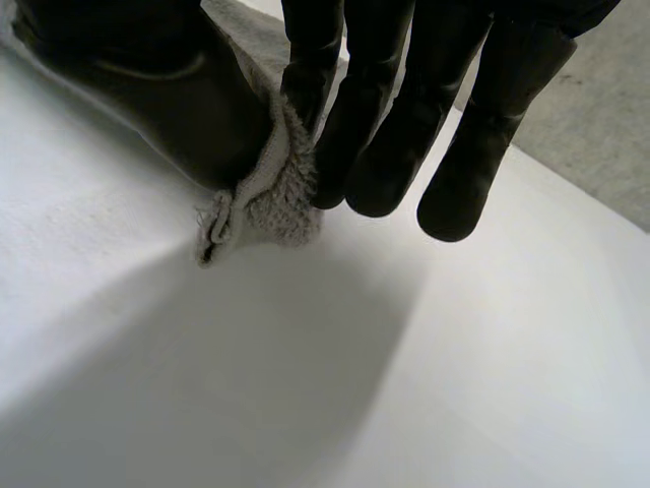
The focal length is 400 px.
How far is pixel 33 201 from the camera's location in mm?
137

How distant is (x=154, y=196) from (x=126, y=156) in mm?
26

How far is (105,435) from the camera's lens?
0.338 ft

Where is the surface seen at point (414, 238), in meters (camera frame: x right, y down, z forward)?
(0.055, -0.001, 0.235)

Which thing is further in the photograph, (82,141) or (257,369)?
(82,141)

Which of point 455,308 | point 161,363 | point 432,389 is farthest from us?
point 455,308

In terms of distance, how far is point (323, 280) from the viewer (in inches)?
6.84

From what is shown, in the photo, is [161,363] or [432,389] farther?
[432,389]

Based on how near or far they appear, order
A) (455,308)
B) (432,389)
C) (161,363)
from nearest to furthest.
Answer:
(161,363), (432,389), (455,308)

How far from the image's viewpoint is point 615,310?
0.29 metres

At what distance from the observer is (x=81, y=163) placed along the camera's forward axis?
15.9cm

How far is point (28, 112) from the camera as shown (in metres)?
0.17

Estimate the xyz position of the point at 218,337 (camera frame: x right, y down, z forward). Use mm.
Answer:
(-34, 32, 133)

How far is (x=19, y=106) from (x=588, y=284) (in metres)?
0.37

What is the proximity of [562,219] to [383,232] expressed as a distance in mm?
277

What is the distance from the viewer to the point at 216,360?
12.8 centimetres

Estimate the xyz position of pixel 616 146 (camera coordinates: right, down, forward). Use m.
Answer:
(0.406, -0.129, 0.544)

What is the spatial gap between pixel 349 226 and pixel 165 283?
105mm

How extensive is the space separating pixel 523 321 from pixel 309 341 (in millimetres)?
142

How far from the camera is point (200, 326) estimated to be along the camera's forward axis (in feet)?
0.43

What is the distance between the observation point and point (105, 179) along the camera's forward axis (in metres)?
0.16

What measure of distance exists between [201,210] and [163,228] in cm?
2.0
